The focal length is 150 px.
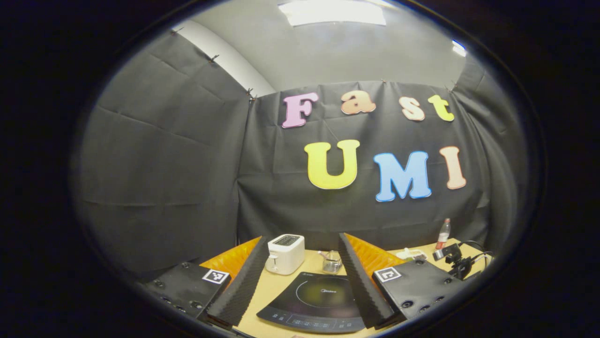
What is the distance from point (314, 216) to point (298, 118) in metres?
0.818

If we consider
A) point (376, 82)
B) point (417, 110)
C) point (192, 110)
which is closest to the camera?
point (192, 110)

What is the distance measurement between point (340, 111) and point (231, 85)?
95.3 cm

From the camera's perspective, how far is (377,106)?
0.908 m

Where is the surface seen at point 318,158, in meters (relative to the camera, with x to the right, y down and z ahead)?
(0.119, -0.086, 0.970)

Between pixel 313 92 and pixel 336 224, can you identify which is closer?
pixel 336 224

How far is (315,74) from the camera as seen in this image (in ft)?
6.648

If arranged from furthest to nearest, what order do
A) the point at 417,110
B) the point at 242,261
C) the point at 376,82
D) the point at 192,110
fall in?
the point at 376,82
the point at 417,110
the point at 192,110
the point at 242,261

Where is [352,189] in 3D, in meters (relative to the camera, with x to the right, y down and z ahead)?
(0.316, 0.132, 0.859)

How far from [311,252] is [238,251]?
0.869 meters

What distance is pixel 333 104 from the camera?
3.410 ft

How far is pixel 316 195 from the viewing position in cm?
92.3

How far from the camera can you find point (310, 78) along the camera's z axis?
2126 millimetres

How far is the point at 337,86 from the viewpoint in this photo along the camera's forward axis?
3.497ft

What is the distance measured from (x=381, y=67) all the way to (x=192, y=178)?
9.211ft

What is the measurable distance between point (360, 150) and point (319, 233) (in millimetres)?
647

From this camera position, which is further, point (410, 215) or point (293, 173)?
point (293, 173)

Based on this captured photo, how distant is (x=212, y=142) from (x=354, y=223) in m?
1.072

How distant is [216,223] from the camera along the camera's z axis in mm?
799

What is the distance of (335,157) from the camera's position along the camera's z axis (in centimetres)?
94.1

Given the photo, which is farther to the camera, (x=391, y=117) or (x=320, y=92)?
(x=320, y=92)

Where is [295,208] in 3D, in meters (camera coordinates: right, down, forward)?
(-0.031, 0.281, 0.946)

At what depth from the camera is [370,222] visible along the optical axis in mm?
776
